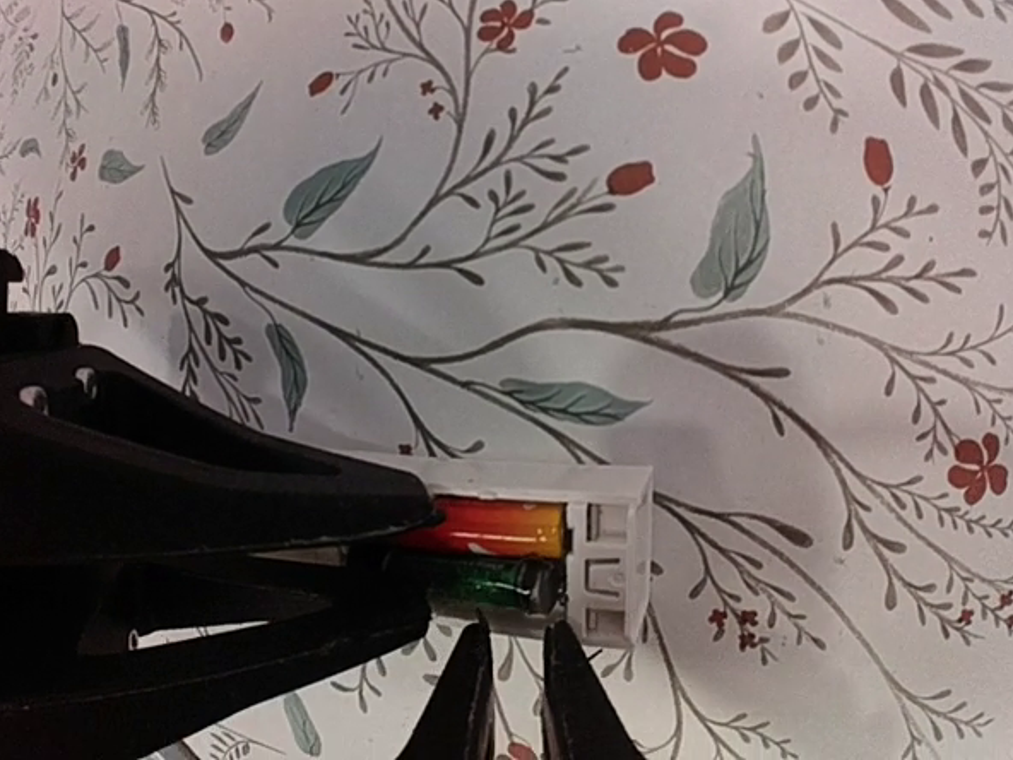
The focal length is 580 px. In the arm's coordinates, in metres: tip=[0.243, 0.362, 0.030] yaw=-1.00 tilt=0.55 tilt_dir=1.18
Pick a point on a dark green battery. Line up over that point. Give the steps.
Dark green battery: at (527, 584)
Going straight down, the gripper lands at: (520, 639)
Gap right in the picture ~ 0.003 m
Gap up in the picture ~ 0.012 m
Picture right, in the arm's axes = (cos(yaw), sin(yaw)) = (cos(-1.00), sin(-1.00)) = (0.540, -0.841)
Picture up, in the arm's axes = (-sin(yaw), cos(yaw)) = (0.841, 0.540)
Move = gap right * picture right + gap up * picture up = 0.003 * (0.540, -0.841) + 0.012 * (0.841, 0.540) = (0.012, 0.004) m
Goal = tip + move = (0.243, 0.362) + (0.012, 0.004) = (0.255, 0.366) m
Distance to move = sqrt(0.012**2 + 0.004**2) = 0.013 m
Lined up already (within 0.02 m)? 0.013 < 0.02, so yes
